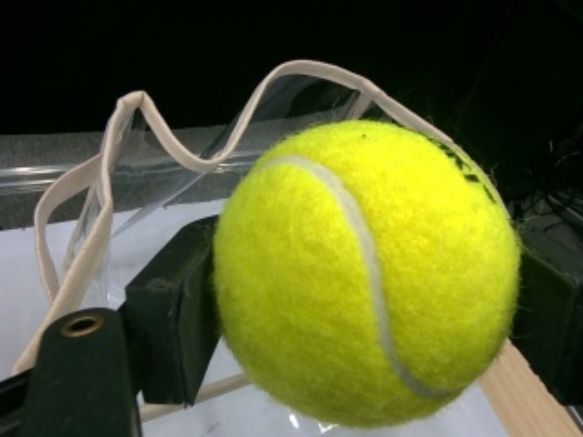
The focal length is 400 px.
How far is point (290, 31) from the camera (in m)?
1.133
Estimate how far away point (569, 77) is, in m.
1.236
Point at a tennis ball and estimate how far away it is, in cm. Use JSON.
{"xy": [368, 252], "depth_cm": 6.3}
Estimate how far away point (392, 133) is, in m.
0.077
